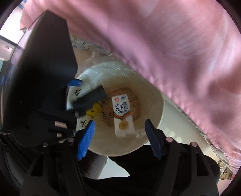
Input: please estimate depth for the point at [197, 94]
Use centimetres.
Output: Approximately 6.7 cm.
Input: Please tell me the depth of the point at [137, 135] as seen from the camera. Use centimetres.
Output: Somewhere near 22.5 cm.
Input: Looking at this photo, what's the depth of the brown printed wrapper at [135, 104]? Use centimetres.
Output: 44.6 cm.
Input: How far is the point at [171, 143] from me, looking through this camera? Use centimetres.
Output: Somewhere near 6.6 cm.
